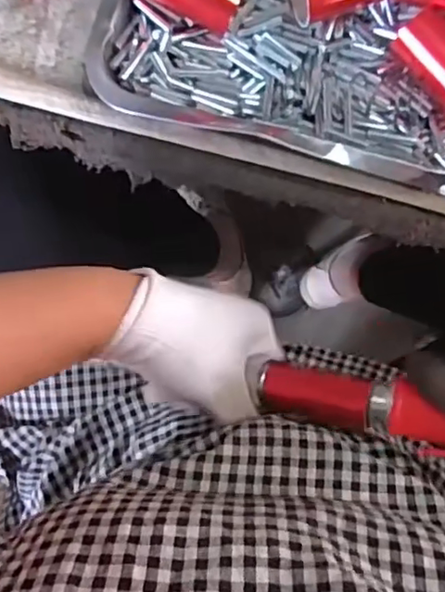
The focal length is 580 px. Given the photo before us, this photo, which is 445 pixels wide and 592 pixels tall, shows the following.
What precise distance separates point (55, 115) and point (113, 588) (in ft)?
0.874

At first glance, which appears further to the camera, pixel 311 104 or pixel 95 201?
pixel 95 201

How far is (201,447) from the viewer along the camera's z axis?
0.320m

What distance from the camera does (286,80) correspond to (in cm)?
34.7

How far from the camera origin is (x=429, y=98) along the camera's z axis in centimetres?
34.5

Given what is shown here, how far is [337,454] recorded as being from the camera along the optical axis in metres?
0.305

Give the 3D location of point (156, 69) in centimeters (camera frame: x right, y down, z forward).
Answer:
(-3.9, -13.3, 34.2)

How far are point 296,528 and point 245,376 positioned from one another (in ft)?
0.363

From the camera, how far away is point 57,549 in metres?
0.221

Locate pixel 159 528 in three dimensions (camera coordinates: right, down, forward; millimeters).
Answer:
(-25, 94, 229)

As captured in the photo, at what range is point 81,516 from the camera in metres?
0.241

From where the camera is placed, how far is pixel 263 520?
0.240 meters

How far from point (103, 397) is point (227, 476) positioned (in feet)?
0.663

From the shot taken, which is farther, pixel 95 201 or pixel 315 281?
pixel 315 281

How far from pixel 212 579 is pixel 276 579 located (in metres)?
0.024

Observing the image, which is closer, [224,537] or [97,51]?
[224,537]

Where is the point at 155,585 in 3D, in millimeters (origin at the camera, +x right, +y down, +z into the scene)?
(-24, 105, 206)

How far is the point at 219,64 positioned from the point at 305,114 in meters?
0.060

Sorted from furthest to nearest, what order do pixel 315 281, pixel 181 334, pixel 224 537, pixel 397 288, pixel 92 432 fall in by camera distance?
pixel 315 281, pixel 397 288, pixel 92 432, pixel 181 334, pixel 224 537

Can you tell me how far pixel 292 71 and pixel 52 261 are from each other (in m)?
0.291

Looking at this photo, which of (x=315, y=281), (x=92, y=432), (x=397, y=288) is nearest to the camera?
(x=92, y=432)

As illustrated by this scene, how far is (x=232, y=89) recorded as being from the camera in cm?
35.2

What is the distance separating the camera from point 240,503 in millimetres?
255
